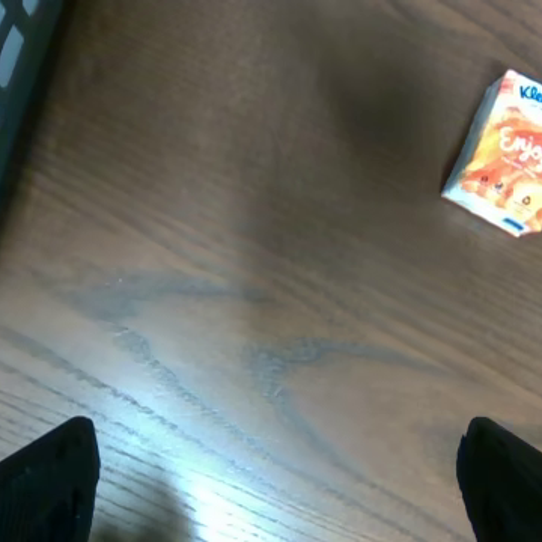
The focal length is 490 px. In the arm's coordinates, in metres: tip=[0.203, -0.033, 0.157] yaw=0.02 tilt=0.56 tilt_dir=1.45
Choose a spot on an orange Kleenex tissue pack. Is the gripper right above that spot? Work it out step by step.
Orange Kleenex tissue pack: at (508, 173)
Where the gripper would land: (246, 365)
Gap right in the image: about 0.131 m
Gap up in the image: about 0.099 m
Image right, in the arm's axes = (cos(yaw), sin(yaw)) = (cos(0.02), sin(0.02)) = (1.000, 0.020)
Image up, in the arm's axes = (-sin(yaw), cos(yaw)) = (-0.020, 1.000)
Move = gap right * image right + gap up * image up = 0.131 * (1.000, 0.020) + 0.099 * (-0.020, 1.000) = (0.129, 0.102) m
New position = tip + move = (0.203, -0.033) + (0.129, 0.102) = (0.332, 0.069) m
Length of the move = sqrt(0.129^2 + 0.102^2) = 0.164 m
Lined up (within 0.02 m)? 0.164 >= 0.02, so no
